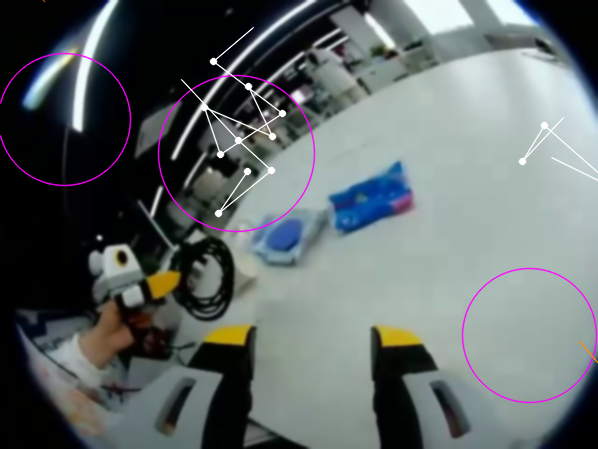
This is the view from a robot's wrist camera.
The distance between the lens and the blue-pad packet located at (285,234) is 39.2 cm.
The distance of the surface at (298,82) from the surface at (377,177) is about 333.9 cm.
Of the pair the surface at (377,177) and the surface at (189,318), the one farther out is the surface at (189,318).
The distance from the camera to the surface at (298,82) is 257.0 cm.
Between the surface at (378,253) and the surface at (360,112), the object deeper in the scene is the surface at (360,112).
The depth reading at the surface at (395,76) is 211.3 cm.
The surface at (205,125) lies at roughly 421.1 cm from the camera.
